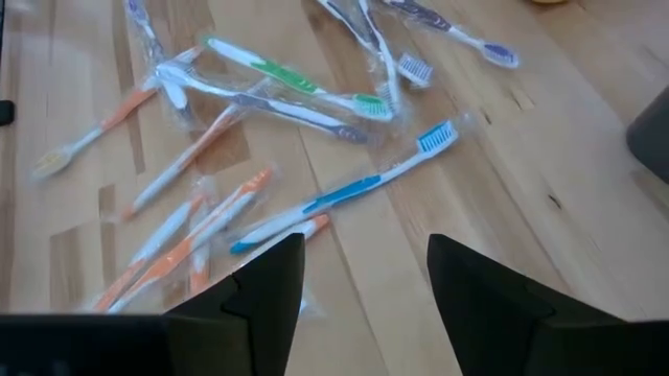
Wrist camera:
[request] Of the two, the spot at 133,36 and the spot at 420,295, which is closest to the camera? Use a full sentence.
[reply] In the comparison between the spot at 133,36 and the spot at 420,295, the closer to the camera is the spot at 420,295.
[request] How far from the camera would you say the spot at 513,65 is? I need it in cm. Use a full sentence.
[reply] Looking through the camera, the spot at 513,65 is about 25.9 centimeters away.
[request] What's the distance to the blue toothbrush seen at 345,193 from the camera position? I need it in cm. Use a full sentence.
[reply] Looking through the camera, the blue toothbrush seen at 345,193 is about 24.5 centimeters away.
